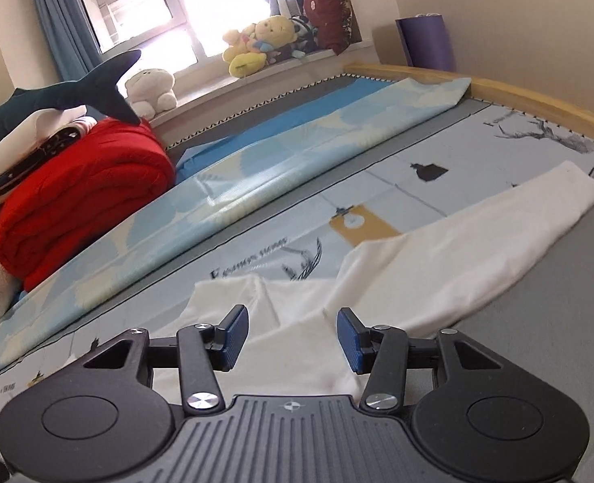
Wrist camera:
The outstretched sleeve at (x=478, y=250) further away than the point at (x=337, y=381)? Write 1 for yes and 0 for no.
1
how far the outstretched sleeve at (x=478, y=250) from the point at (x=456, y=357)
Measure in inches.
11.7 in or so.
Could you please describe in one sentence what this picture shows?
A black two-fingered gripper is in front of a white garment spread out on a grey patterned sheet, with red bedding, plush toys and a window in the background.
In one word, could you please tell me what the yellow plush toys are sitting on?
Windowsill
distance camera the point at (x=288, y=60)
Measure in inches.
It's about 44.3 in away.
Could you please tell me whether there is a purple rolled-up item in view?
Yes, there is.
